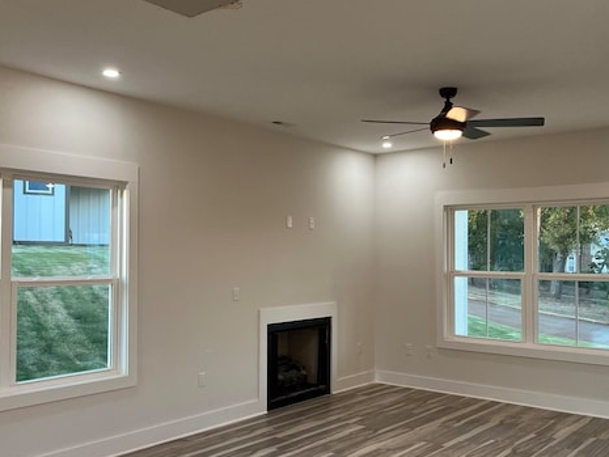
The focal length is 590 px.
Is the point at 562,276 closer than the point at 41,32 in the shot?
No

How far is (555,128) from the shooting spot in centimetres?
579

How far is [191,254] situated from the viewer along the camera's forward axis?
200 inches

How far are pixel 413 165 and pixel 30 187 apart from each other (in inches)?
167

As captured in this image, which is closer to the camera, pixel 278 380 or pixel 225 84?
pixel 225 84

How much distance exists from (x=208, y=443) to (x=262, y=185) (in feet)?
8.03

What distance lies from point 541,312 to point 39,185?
493 centimetres

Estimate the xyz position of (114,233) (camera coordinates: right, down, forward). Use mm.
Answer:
(-1499, 43, 4633)

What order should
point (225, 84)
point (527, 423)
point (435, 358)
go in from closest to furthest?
point (225, 84), point (527, 423), point (435, 358)

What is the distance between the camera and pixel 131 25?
10.6 feet

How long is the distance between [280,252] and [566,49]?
3.27m

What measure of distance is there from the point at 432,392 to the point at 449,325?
78 cm

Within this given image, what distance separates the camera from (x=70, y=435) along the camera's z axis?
13.7ft

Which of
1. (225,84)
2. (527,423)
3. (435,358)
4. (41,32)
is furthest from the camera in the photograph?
(435,358)

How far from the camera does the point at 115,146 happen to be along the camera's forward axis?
456cm

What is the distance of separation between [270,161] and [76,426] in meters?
2.99

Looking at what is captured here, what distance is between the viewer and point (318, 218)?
6438 mm

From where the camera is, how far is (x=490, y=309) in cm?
647

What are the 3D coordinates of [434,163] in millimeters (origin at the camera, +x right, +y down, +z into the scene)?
(1483, -746, 6754)

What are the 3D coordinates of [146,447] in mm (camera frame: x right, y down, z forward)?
(-1258, 1738, 4602)

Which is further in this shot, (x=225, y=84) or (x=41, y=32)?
(x=225, y=84)

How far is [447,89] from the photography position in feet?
14.3

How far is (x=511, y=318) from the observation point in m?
6.32
